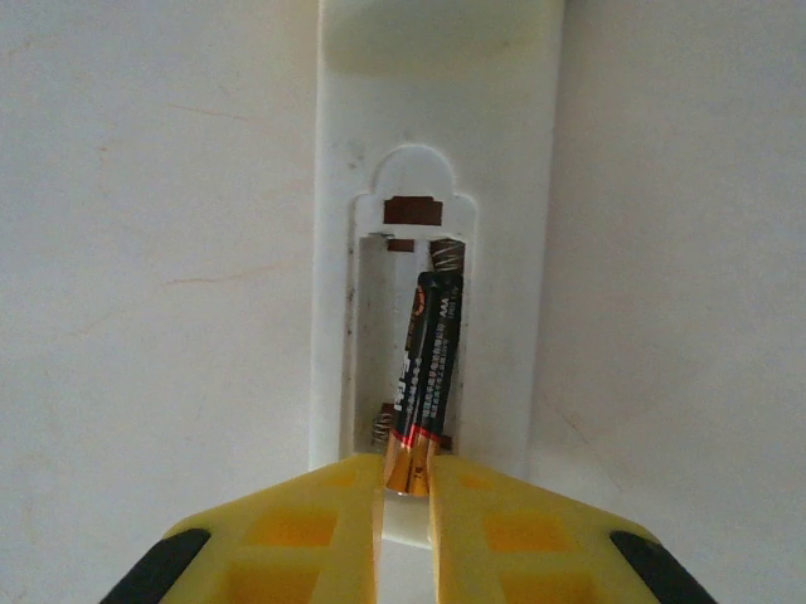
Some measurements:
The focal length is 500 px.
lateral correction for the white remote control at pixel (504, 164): right: 1.7 centimetres
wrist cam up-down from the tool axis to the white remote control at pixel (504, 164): up: 5.4 centimetres
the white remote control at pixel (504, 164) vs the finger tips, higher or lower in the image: higher
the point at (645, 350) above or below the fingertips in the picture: above
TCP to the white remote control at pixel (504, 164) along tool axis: 2.3 centimetres
